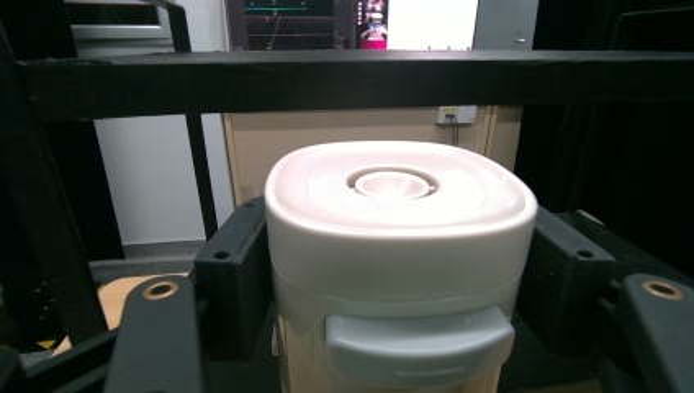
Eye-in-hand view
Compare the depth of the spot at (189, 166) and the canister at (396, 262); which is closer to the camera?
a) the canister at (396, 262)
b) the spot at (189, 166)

a

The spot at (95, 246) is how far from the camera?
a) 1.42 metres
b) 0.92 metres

a

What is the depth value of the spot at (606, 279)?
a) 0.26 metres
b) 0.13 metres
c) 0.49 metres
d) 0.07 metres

d

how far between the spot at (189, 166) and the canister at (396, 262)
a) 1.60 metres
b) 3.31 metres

a

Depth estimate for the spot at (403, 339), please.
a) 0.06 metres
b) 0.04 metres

a

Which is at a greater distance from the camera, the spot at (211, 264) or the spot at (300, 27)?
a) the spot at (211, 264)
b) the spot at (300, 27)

b

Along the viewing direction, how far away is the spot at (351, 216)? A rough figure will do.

0.07 metres

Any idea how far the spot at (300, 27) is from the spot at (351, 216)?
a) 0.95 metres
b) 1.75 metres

b

